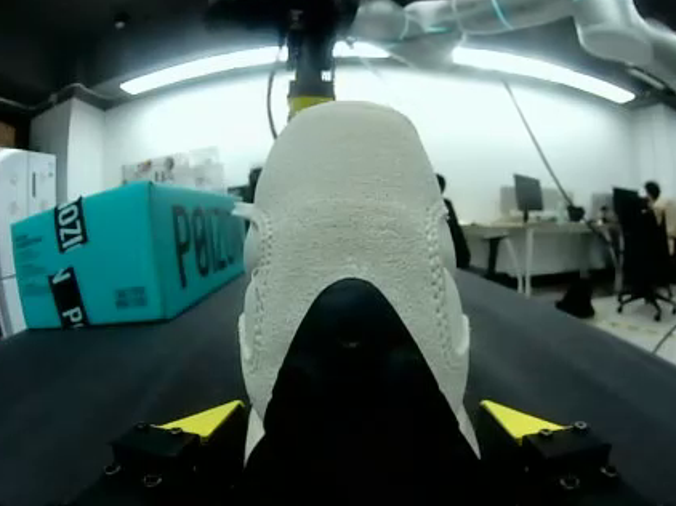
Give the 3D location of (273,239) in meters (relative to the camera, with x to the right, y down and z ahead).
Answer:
(-0.015, -0.003, 0.077)

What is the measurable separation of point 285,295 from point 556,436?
0.243 feet

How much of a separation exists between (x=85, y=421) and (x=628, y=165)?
214.17 inches

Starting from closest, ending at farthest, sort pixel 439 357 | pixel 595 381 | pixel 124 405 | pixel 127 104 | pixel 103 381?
pixel 439 357
pixel 595 381
pixel 124 405
pixel 103 381
pixel 127 104

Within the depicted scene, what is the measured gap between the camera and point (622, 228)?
2.558m

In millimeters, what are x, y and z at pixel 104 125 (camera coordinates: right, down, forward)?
(-2813, -1604, 3165)

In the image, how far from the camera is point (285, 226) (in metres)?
0.076

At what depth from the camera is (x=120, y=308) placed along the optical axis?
0.336m

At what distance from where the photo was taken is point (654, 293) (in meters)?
2.142

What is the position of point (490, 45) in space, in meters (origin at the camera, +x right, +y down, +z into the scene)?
(1.437, -2.102, 2.640)

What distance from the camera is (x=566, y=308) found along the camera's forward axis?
2298 mm

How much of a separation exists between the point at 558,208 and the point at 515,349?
3.895 meters

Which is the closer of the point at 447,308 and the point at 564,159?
the point at 447,308

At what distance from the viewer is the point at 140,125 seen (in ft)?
10.446

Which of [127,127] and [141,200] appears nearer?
[141,200]

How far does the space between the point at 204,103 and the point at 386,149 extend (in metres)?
3.796

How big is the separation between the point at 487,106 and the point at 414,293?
394.8 centimetres

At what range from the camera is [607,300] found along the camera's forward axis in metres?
2.540

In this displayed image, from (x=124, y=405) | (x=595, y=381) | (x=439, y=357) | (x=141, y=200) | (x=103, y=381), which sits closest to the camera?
(x=439, y=357)

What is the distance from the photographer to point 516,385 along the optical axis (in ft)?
0.502

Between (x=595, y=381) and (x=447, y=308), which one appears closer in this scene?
(x=447, y=308)

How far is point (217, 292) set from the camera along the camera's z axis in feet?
1.634

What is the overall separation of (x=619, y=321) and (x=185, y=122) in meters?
4.506
